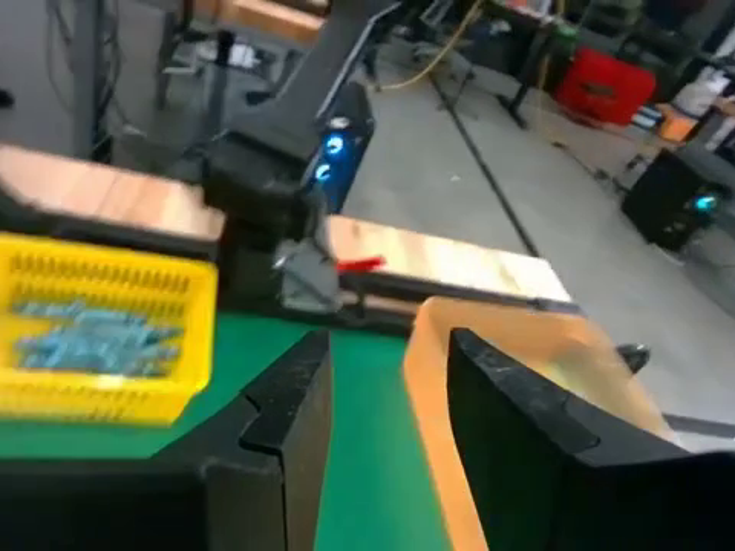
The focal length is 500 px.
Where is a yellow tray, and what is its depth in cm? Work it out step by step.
Pixel: (160, 276)
Endpoints: (48, 416), (61, 242)
Size in the image = √((61 − 48)² + (416 − 242)²) = 174 px
Physical size ≈ 11.5 cm
Distance from the camera = focal length × physical size ÷ size in the image = 500 × 11.5 ÷ 174 = 33.0 cm
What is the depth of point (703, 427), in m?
1.842
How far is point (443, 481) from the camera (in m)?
0.343
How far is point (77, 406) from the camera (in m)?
0.294
